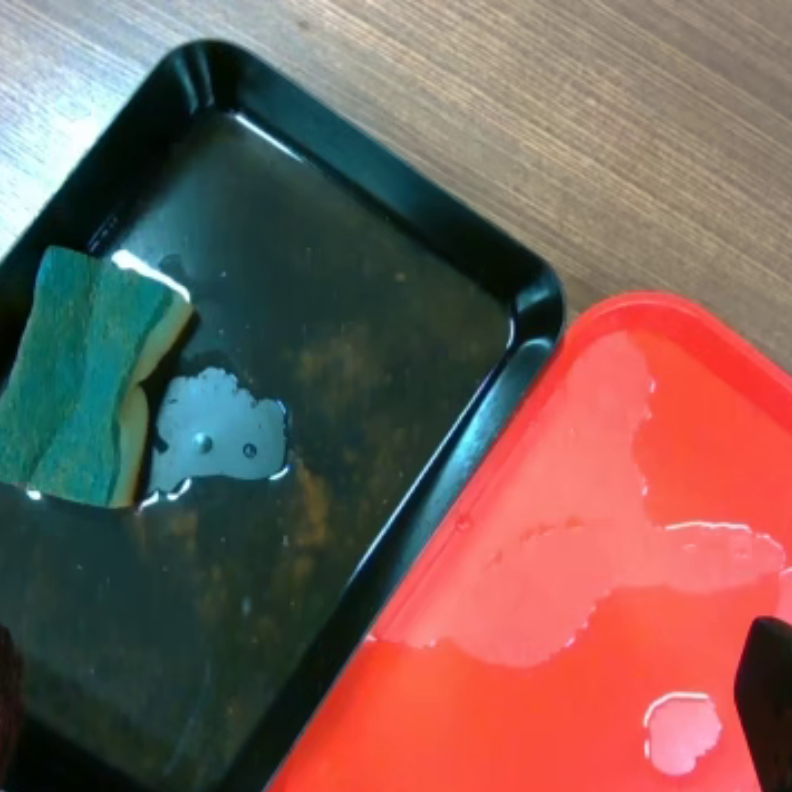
Operator: Question for the scene: gripper goes 40 centimetres ahead in its facing direction — is the green-and-yellow sponge at x=61, y=438 still beyond it?
(A) Yes
(B) No
Robot: B
Operator: The red tray at x=681, y=505 vs the black tray at x=186, y=605, closer to tool tip?
(A) the red tray
(B) the black tray
Robot: B
Operator: Check whether the end effector's approach axis comes within 5 centimetres of the green-and-yellow sponge at x=61, y=438.
(A) No
(B) Yes
Robot: A
